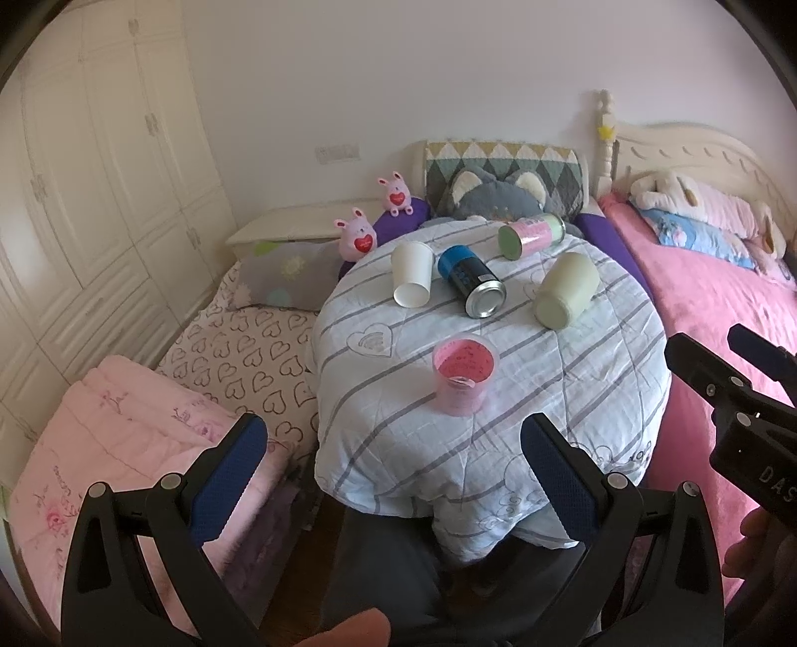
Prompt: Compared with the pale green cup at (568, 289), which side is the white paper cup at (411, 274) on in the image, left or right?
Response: Left

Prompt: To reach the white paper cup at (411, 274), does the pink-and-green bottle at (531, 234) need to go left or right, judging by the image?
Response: Left

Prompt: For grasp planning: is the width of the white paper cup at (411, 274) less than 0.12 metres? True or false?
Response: True

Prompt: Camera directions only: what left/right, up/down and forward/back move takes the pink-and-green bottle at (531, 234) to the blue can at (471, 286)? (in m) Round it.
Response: Left 0.14 metres, then down 0.11 metres, then back 0.09 metres

